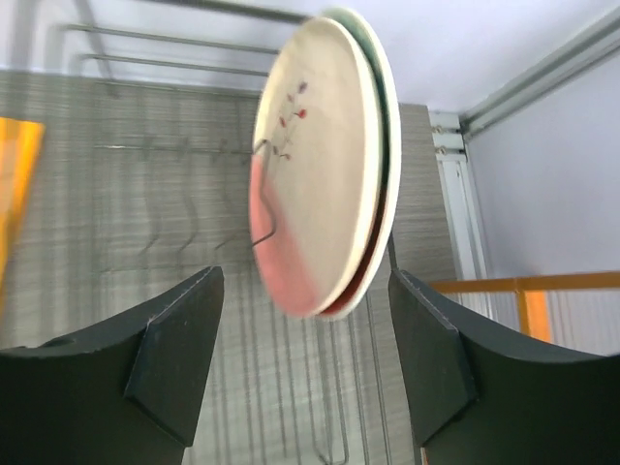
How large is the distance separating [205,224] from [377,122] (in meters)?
0.22

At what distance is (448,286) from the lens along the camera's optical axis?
348mm

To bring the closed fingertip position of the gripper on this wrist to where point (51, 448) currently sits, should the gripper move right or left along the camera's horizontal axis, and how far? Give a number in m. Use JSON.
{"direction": "left", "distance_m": 0.037}

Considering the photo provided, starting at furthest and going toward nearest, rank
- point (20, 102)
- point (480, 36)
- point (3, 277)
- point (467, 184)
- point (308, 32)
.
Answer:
point (467, 184)
point (480, 36)
point (20, 102)
point (3, 277)
point (308, 32)

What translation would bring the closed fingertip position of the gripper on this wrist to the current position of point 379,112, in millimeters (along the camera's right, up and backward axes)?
(38, 80, -47)

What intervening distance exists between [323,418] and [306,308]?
0.17m

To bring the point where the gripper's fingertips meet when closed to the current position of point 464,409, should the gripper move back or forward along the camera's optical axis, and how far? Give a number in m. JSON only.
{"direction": "back", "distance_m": 0.072}

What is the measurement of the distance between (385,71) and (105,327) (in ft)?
0.56

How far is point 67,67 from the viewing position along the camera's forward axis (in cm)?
34.3

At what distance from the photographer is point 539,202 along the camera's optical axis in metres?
0.46

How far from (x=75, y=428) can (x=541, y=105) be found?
0.53 m

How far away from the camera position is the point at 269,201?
32.5cm

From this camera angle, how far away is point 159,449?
0.294ft

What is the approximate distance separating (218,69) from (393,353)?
335 mm

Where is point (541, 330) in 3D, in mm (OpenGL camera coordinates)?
(166, -71, -272)

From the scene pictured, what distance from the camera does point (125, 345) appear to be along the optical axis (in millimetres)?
74

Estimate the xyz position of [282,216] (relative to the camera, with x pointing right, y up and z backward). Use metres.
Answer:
(-0.023, 0.012, -0.301)

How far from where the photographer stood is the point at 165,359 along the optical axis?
0.300 ft

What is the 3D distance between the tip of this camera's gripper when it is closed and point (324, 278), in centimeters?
9.4

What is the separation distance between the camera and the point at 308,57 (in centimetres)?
26.3

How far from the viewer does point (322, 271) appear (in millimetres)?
245

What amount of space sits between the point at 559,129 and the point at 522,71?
0.08 m

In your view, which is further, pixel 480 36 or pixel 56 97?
pixel 480 36

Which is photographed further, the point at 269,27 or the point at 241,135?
the point at 241,135

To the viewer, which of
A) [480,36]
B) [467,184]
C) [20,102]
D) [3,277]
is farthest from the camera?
[467,184]

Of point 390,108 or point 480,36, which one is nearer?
point 390,108

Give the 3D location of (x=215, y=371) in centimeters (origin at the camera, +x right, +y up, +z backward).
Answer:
(-8.7, -12.6, -34.2)
